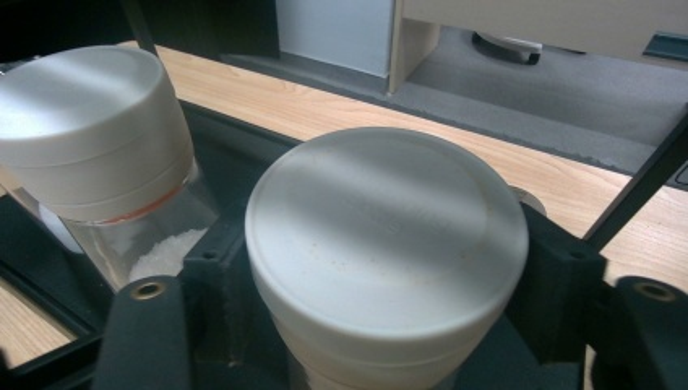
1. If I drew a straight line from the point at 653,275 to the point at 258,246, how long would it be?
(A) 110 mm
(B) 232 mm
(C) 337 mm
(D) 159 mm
(C)
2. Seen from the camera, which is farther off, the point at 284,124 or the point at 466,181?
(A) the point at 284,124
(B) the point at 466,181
(A)
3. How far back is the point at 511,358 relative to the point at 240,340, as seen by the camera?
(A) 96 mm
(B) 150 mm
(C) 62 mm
(B)
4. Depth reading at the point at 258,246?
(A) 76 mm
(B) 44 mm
(A)
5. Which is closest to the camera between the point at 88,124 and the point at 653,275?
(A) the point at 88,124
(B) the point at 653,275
(A)
